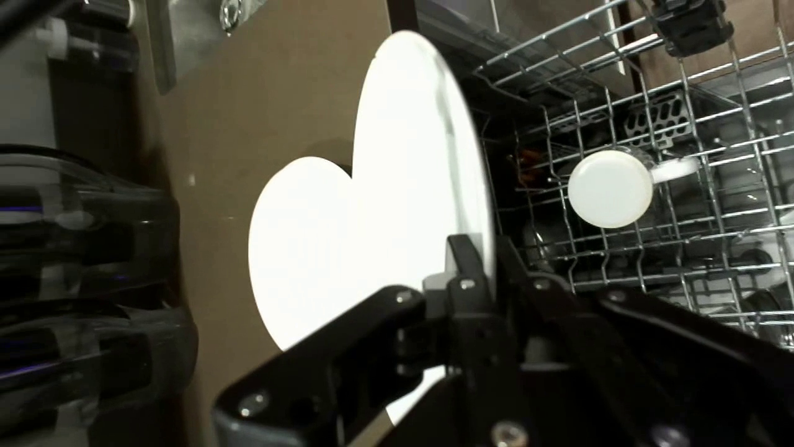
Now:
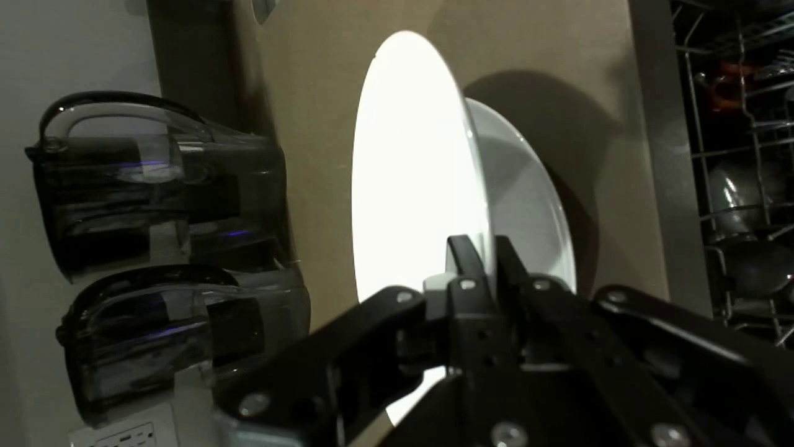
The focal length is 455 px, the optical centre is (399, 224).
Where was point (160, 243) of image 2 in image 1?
[49, 285]
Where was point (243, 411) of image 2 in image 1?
on the gripper
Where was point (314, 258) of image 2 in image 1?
[204, 295]
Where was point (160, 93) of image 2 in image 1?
[56, 148]
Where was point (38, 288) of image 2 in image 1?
out of view
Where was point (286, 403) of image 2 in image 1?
on the gripper
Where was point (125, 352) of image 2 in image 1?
[9, 384]
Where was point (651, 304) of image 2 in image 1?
on the gripper
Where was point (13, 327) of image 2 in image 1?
out of view
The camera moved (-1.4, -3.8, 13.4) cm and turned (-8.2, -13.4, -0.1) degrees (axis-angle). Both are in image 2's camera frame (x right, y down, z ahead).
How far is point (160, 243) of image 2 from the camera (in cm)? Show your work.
In image 1: (49, 285)
Lens distortion: small
With the camera's turn undone = (49, 285) rotated by (8.2, 13.4, 0.1) degrees = (197, 215)
Disparity in x = 197 − 160 = 37 px
Pixels from centre = 197 − 399 = -202 px
Depth = (focal length × move right − pixels from centre × move ahead) ÷ disparity = (455 × (-1.4) − (-202) × 13.4) ÷ 37 = (-637 − (-2706.8)) ÷ 37 = 2069.8 ÷ 37 = 55.9 cm
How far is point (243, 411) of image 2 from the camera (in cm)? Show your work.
In image 1: it moves with the camera, so can't triangulate
Depth by eye ≈ 8.3 cm
